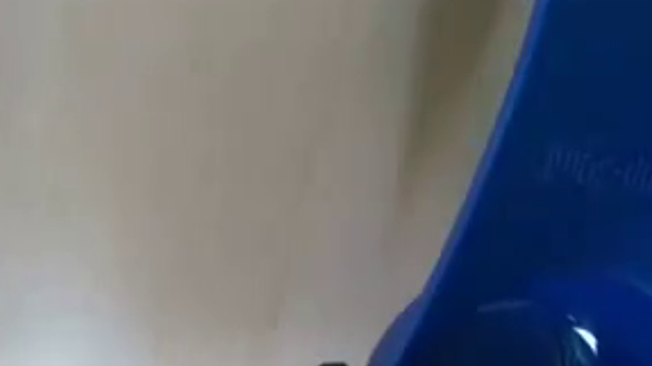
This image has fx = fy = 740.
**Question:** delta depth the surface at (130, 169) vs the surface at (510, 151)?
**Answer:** 0.8 in

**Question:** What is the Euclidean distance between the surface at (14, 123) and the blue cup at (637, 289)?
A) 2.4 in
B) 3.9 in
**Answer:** B

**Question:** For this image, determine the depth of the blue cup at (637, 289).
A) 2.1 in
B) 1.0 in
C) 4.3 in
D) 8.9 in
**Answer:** C

